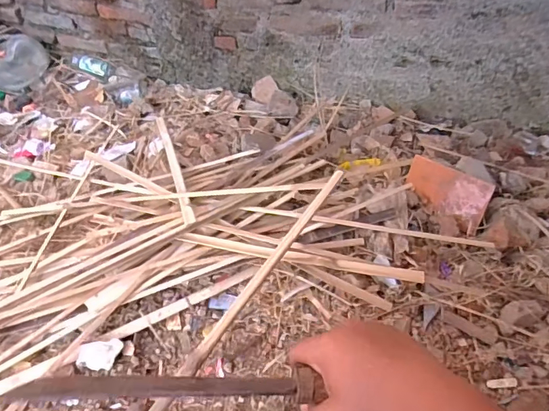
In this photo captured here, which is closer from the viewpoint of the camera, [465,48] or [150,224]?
[150,224]

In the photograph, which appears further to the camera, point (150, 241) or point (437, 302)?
point (150, 241)

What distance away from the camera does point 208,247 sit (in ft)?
3.24

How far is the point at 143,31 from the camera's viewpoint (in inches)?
57.71

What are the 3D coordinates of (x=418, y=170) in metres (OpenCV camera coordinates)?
(0.351, -0.086, 1.074)

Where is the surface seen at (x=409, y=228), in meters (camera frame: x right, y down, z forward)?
(0.301, 0.051, 0.981)

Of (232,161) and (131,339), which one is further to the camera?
(232,161)

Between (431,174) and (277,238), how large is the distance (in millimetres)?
400

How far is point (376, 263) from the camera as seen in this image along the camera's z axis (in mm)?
920

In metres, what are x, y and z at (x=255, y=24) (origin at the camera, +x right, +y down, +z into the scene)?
(-0.055, -0.538, 1.342)

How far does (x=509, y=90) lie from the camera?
124.4 centimetres

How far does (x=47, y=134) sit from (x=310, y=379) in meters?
1.27

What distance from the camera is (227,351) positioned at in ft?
2.92

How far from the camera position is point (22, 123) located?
4.678 feet

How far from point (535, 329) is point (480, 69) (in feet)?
2.42

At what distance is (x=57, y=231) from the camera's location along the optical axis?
1068 mm

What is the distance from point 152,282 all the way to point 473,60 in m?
1.02

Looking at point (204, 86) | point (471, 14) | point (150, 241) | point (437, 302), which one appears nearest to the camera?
point (437, 302)

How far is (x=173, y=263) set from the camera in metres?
0.97

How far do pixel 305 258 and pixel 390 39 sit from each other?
2.348 ft

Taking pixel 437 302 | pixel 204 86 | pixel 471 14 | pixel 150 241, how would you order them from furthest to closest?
pixel 204 86, pixel 471 14, pixel 150 241, pixel 437 302

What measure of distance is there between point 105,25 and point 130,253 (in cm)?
91.1

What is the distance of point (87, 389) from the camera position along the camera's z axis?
0.36 meters
